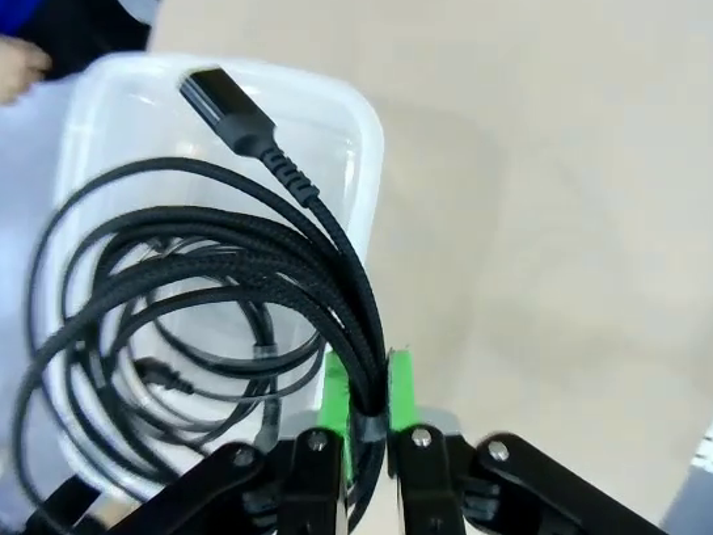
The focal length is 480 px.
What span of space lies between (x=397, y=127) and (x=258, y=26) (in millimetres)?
144

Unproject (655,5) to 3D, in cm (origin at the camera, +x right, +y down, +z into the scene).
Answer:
(24.9, -21.9, 29.8)

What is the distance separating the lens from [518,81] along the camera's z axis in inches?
13.06

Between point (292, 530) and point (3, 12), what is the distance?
63.4 centimetres

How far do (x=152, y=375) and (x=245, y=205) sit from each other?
167mm

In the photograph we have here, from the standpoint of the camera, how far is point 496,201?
352 mm

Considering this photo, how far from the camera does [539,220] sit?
0.351m

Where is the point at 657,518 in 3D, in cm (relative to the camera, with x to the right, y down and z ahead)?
(31.9, 27.1, 38.6)

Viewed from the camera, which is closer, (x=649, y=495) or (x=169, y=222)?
(x=169, y=222)

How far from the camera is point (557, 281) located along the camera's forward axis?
357 millimetres

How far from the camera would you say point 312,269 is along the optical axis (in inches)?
5.12

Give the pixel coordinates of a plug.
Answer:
(222, 100)

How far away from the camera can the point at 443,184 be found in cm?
35.6

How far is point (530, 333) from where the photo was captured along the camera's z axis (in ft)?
1.209

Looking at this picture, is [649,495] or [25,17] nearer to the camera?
[649,495]

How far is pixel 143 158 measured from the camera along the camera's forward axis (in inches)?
13.84

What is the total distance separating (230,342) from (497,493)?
332 mm
